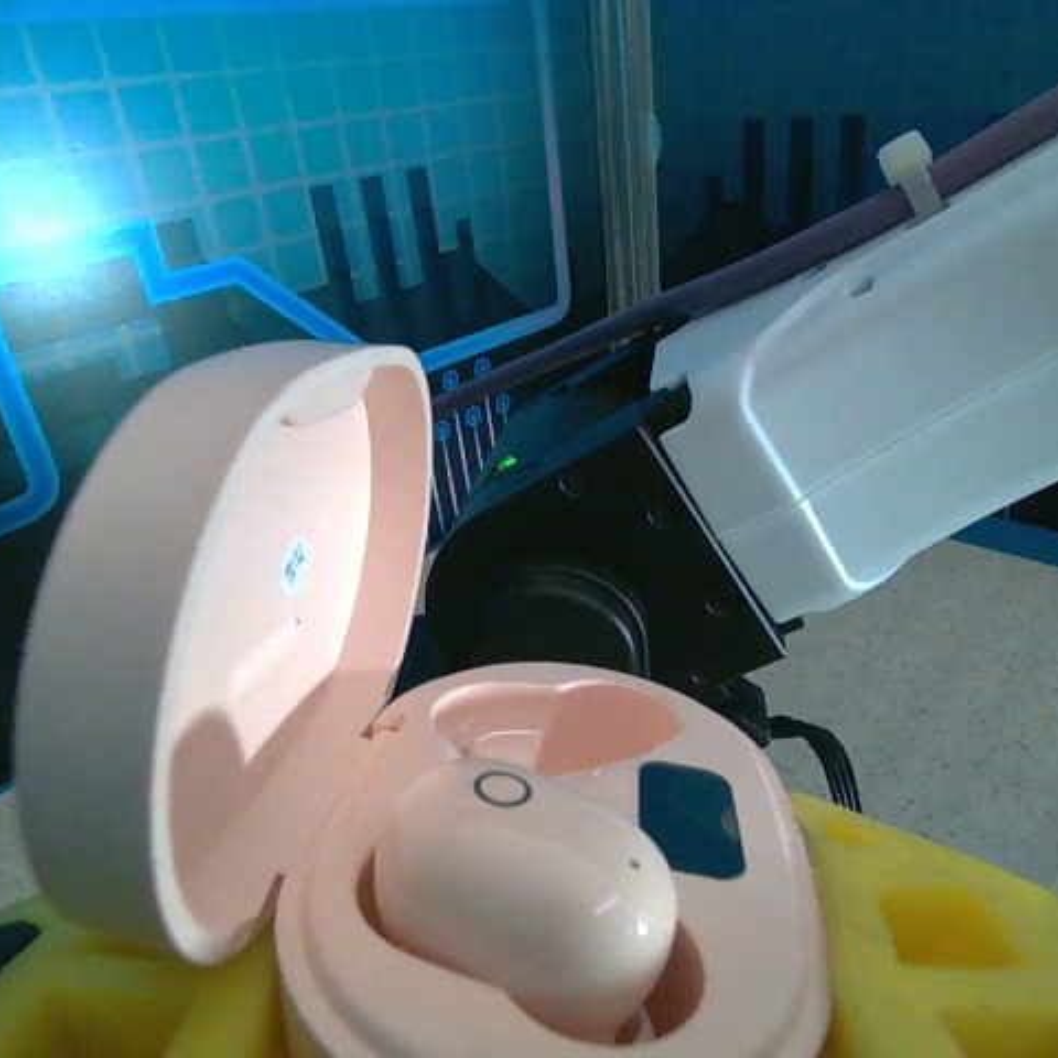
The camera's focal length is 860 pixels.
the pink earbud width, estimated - 14 mm
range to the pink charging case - 70 mm
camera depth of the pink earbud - 53 mm
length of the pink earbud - 20 mm
